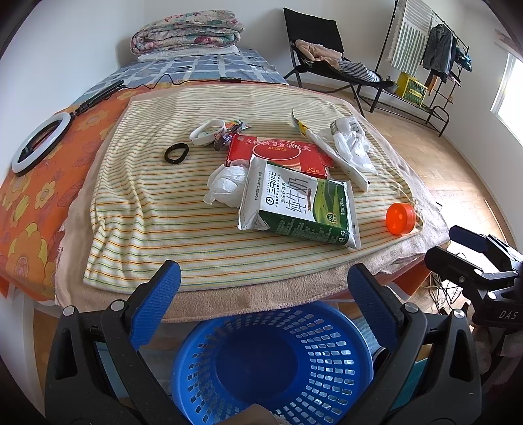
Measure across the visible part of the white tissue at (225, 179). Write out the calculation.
Physical span: about 4.1 cm
Endpoints: (221, 202), (229, 166)
Apparent span = sqrt((229 - 221)^2 + (202 - 166)^2) = 37 px
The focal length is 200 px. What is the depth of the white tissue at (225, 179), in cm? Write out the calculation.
Depth = focal length * physical span / apparent span = 200 * 4.1 / 37 = 22.2 cm
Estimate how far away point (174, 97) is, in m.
0.383
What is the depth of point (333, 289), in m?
0.196
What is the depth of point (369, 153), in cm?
37.6
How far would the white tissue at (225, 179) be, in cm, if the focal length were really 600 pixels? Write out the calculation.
Depth = focal length * physical span / apparent span = 600 * 4.1 / 37 = 66.5 cm
